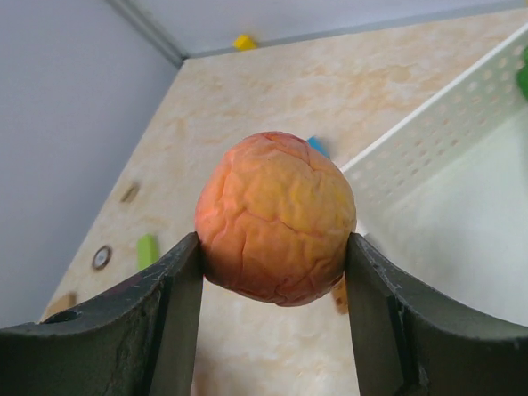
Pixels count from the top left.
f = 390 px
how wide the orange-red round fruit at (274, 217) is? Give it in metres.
0.053 metres
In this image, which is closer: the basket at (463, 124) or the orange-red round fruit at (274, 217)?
The orange-red round fruit
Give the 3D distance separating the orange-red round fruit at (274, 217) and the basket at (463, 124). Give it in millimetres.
279 millimetres
